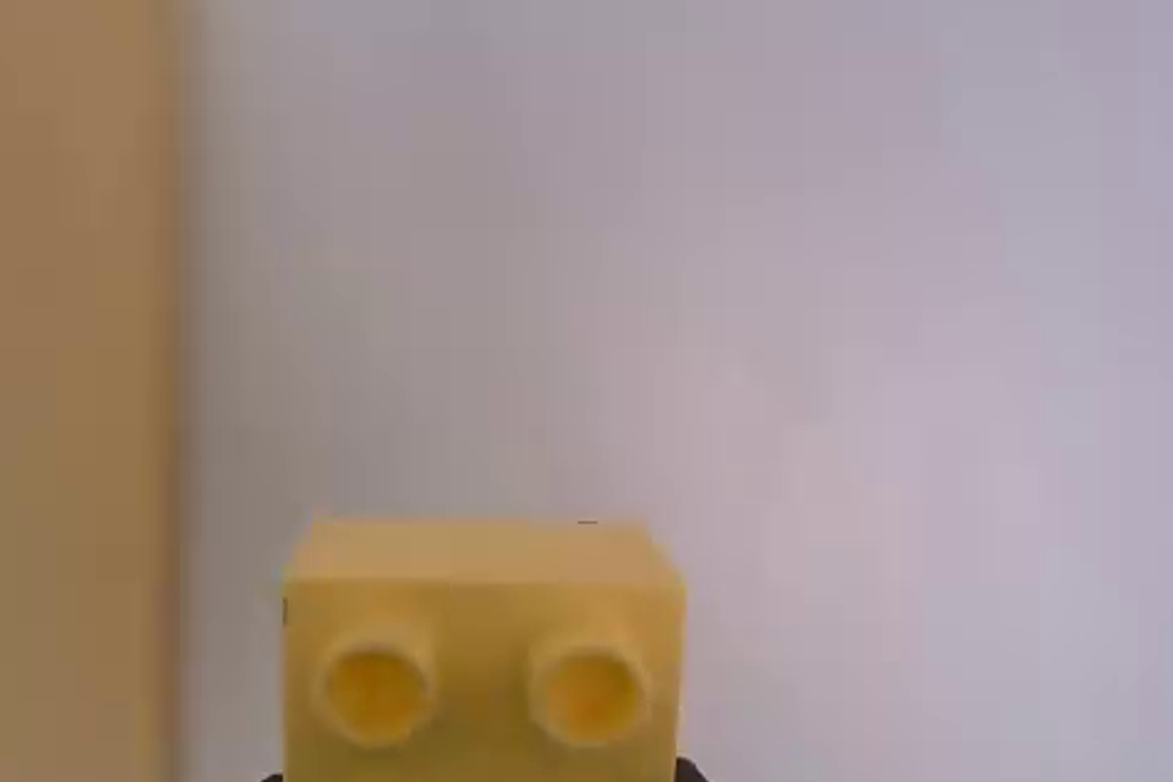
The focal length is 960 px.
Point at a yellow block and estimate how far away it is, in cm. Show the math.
Position in the image: (485, 667)
Opposite edges: (287, 758), (673, 762)
Size in pixels = √((673 − 287)² + (762 − 758)²) = 386 px
Physical size ≈ 3.2 cm
Distance = focal length × physical size / size in pixels = 960 × 3.2 / 386 = 8.0 cm
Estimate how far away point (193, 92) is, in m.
0.158
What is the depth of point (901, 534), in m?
0.166
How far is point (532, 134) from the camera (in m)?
0.157
